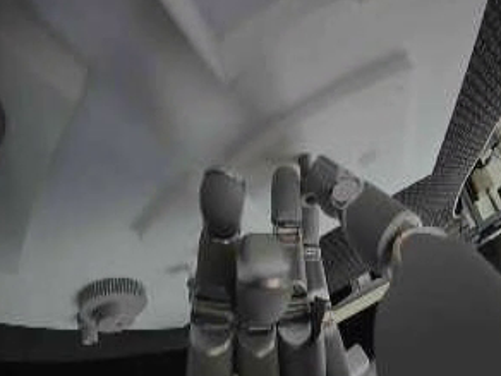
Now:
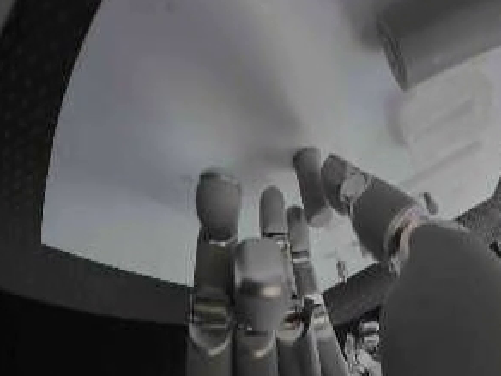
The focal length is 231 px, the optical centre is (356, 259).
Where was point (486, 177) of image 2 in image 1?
[418, 166]
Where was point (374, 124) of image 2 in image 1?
[208, 98]
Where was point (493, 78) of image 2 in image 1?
[417, 15]
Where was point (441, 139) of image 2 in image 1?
[337, 114]
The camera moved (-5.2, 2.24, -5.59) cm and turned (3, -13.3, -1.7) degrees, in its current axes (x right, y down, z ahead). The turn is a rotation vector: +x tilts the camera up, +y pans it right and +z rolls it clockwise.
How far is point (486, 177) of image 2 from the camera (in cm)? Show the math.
In image 1: (418, 166)
Lens distortion: too large to triangulate
Depth by eye ≈ 26.5 cm
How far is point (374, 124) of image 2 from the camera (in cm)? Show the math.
In image 1: (208, 98)
Lens distortion: too large to triangulate
Depth by eye ≈ 14.4 cm
